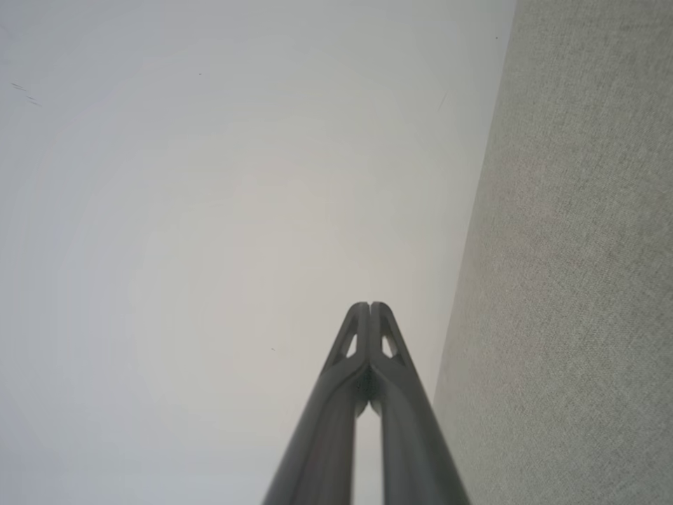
The vector from the surface at (177, 254) to the surface at (116, 338) has a length of 23.6 cm.
From the camera's viewpoint, the closer of the surface at (116, 338) and the surface at (181, 197) is the surface at (181, 197).
From the camera's viewpoint, the closer of the surface at (29, 478) and the surface at (620, 203) is the surface at (620, 203).
The distance between the lens and the surface at (537, 459) is 22.2 cm.
From the viewpoint of this photo, the surface at (177, 254) is 61.0 cm away.
The surface at (29, 478) lies at a distance from the surface at (202, 242) of about 78.7 cm.
